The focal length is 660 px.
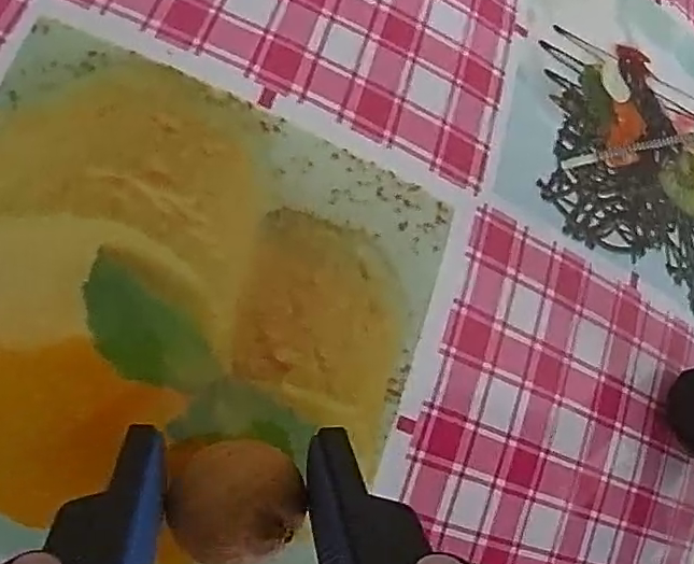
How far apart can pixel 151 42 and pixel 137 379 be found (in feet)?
0.25

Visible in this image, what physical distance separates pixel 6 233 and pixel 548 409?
140mm

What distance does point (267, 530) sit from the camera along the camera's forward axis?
0.11 m

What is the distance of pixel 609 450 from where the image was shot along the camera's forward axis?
0.18m

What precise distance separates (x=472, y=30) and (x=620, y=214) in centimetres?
7.1

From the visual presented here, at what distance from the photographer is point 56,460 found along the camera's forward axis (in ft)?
0.39

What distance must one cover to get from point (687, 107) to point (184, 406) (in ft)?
0.68

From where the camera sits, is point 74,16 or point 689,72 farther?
point 689,72

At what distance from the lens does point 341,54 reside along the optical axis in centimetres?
16.2

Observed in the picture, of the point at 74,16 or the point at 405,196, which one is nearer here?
the point at 74,16

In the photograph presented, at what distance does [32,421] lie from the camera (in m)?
0.12

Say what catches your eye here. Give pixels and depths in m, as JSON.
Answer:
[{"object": "small brown kiwi", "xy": [235, 498], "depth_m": 0.113}]

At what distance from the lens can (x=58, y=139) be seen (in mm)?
130

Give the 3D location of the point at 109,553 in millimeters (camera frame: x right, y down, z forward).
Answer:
(-29, 35, 76)

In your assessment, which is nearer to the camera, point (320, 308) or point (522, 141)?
point (320, 308)

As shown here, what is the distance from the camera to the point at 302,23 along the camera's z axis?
0.16 metres

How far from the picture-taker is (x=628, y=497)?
0.585ft

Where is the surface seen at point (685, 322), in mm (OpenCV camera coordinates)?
(113, 13, 199)
